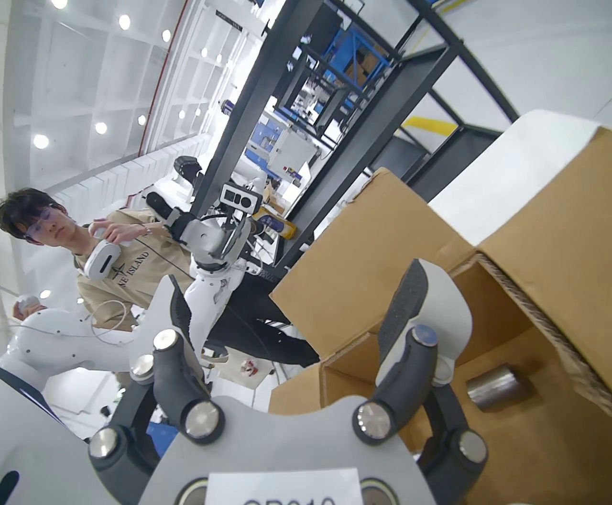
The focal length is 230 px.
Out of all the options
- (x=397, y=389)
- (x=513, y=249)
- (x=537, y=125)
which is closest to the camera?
(x=397, y=389)

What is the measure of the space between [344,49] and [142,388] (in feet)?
11.533

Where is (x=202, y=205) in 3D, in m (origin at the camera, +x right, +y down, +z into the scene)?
(-0.290, -0.146, 0.695)

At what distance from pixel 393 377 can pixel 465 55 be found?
28.01 inches

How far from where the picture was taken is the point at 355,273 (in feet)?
0.917

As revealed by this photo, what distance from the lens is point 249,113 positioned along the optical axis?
0.632m

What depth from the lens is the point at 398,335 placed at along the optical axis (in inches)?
3.04

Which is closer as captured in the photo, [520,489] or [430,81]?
[520,489]

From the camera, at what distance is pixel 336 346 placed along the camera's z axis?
30.5 centimetres

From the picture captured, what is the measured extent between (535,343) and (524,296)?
149 millimetres

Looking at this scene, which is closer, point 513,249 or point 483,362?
point 513,249

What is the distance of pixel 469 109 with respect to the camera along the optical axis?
4.329ft

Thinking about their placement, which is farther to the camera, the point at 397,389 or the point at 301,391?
the point at 301,391

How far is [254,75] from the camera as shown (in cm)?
52.5

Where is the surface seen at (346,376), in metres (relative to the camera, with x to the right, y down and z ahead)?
(0.068, 0.169, 0.321)

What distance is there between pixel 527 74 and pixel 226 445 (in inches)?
75.12

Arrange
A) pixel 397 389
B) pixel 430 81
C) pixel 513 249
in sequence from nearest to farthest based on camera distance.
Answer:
pixel 397 389 → pixel 513 249 → pixel 430 81

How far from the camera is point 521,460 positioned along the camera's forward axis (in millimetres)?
201

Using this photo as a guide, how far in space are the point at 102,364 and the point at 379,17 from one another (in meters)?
4.047

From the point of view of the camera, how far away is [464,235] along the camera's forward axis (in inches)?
15.82

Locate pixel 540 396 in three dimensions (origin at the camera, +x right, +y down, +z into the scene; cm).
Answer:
(24.9, 14.4, 21.4)

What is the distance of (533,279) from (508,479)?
0.722 feet

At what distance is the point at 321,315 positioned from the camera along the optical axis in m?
0.310
